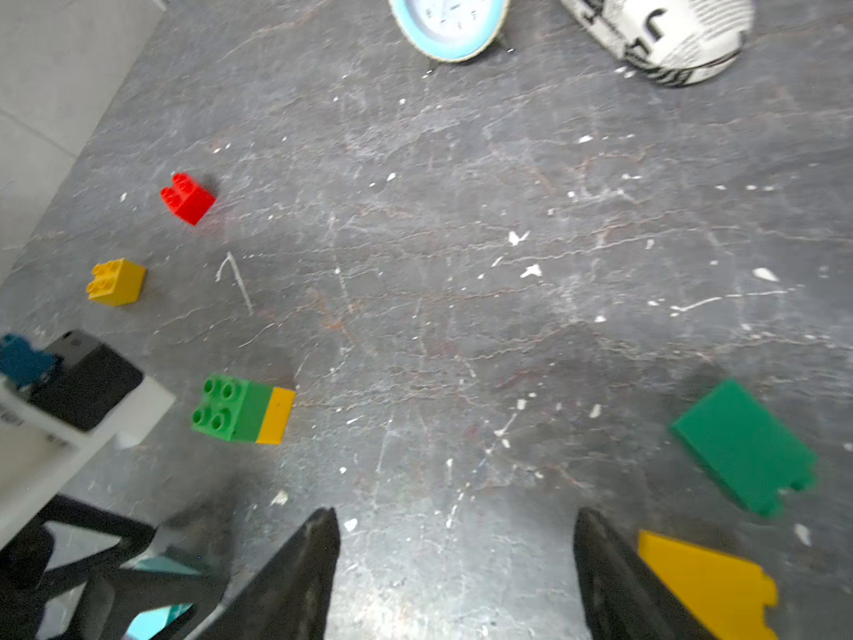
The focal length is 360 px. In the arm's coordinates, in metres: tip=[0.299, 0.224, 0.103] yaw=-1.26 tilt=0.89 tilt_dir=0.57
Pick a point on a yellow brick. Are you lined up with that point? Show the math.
Yellow brick: pixel (114, 287)
Going straight down, the gripper lands at: (517, 503)
Gap right in the image ≈ -0.333 m
Gap up in the image ≈ 0.148 m
Image right, in the arm's axes = (cos(yaw), sin(yaw)) = (cos(-1.26), sin(-1.26)) = (0.306, -0.952)
Image up, in the arm's axes = (-sin(yaw), cos(yaw)) = (0.952, 0.306)
Move = gap right · image right + gap up · image up = -0.333 · (0.306, -0.952) + 0.148 · (0.952, 0.306) = (0.039, 0.362) m
Goal = tip + move = (0.299, 0.224) + (0.039, 0.362) = (0.338, 0.586) m
Length of the move = √(0.039² + 0.362²) = 0.364 m
Lined up (within 0.02 m)? 0.364 ≥ 0.02, so no
